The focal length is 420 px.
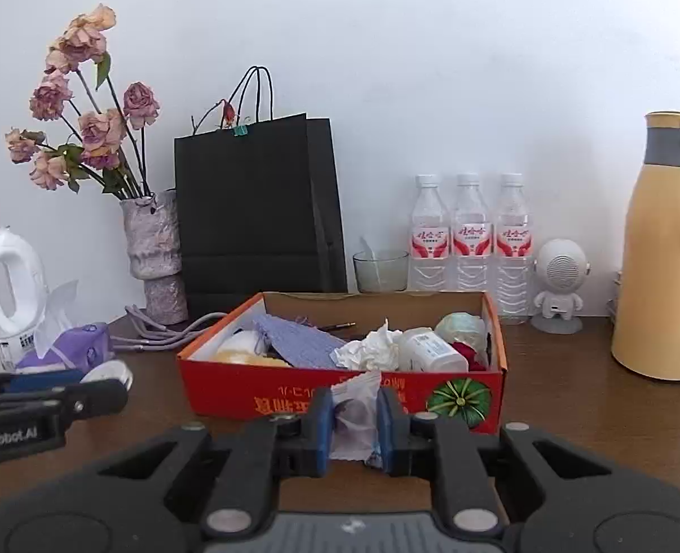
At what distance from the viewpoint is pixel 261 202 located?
1.974 ft

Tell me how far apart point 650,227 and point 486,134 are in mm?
291

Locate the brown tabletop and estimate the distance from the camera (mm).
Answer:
[606, 398], 373 mm

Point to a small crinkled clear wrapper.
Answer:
(355, 419)

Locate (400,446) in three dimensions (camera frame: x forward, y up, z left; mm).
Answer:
(89, -39, -14)

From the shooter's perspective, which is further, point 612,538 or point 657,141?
point 657,141

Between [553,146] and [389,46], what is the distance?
297 mm

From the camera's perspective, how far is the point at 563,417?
359 millimetres

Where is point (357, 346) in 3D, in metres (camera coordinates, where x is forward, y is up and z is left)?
(0.484, -0.081, -0.021)

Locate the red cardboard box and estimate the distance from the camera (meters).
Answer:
(296, 393), 0.384 meters

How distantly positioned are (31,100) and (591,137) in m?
0.944

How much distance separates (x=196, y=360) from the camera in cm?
40.4

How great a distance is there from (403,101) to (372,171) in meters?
0.124

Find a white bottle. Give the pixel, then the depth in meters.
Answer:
[435,348], 0.399 meters

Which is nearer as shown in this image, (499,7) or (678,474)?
(678,474)

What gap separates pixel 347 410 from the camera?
127 millimetres

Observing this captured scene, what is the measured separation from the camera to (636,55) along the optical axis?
0.468 metres

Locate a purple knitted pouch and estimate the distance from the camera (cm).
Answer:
(296, 339), 51.1 cm

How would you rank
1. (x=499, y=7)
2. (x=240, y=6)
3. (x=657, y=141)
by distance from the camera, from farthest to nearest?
(x=240, y=6) > (x=499, y=7) > (x=657, y=141)

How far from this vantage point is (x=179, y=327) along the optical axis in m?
0.713

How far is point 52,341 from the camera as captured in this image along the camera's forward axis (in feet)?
1.500

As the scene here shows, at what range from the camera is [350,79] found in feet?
2.040
